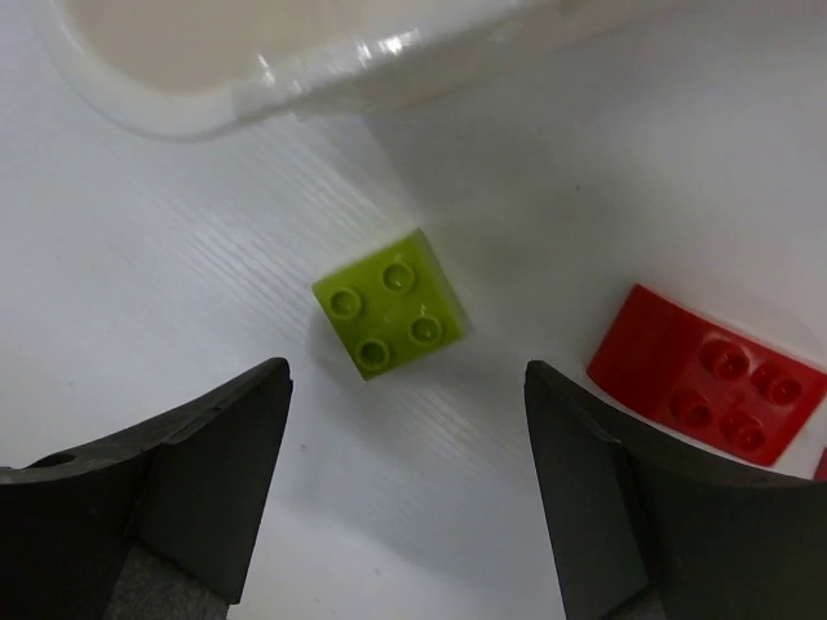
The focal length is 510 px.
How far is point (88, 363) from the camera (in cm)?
17.3
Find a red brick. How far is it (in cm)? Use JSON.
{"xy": [708, 392], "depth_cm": 13.7}
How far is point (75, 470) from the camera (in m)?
0.068
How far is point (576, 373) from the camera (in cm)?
15.8
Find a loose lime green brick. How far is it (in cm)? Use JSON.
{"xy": [390, 302], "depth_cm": 13.7}
